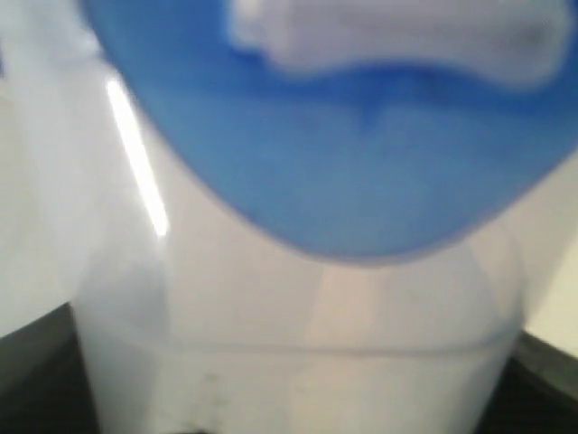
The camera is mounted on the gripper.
- real distance the spot at (298, 54) to the spot at (260, 74): 2.5 centimetres
- depth reading for the spot at (219, 65): 26.1 centimetres
- the spot at (412, 78) depth value: 26.6 centimetres
- the spot at (169, 56) range from camera: 26.0 centimetres
- the spot at (573, 299) z-depth: 23.8 centimetres
- Distance (the spot at (573, 299), the spot at (412, 78)): 15.0 centimetres
